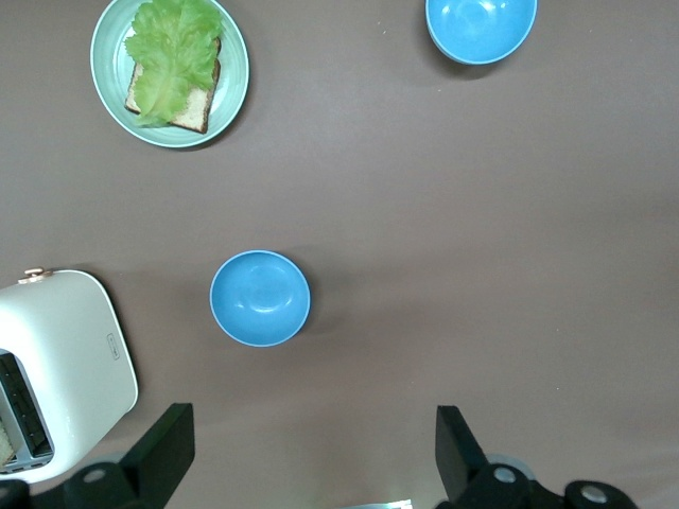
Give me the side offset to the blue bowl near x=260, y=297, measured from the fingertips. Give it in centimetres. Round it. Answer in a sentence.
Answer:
The lateral shift required before the jaws line up with the blue bowl near x=260, y=297 is 11 centimeters left.
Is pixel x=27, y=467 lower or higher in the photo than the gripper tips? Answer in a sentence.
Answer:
Pixel x=27, y=467 is lower in the photo.
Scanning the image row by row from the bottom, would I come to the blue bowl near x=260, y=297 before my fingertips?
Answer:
No.
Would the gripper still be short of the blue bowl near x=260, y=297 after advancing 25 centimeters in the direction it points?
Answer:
yes
